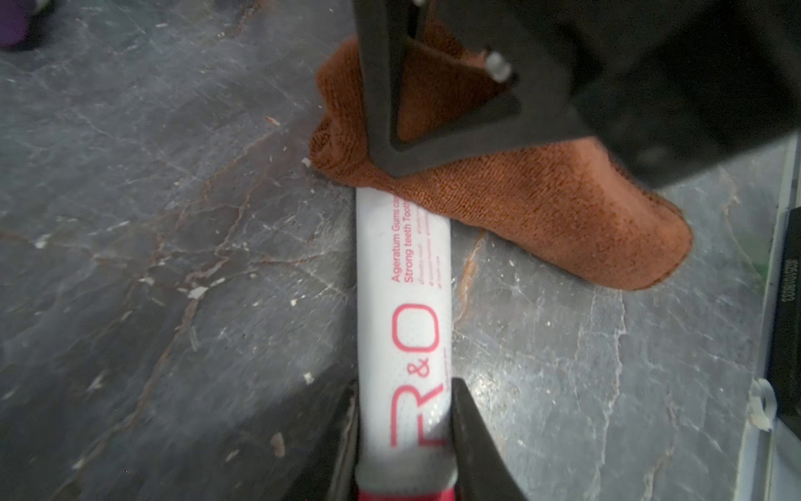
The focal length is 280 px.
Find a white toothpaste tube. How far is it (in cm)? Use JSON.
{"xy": [407, 460], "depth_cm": 7.1}
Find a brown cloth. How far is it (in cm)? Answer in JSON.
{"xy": [552, 197], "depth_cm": 10.0}
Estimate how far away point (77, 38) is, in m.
0.117
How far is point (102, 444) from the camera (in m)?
0.078
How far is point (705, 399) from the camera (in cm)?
14.2
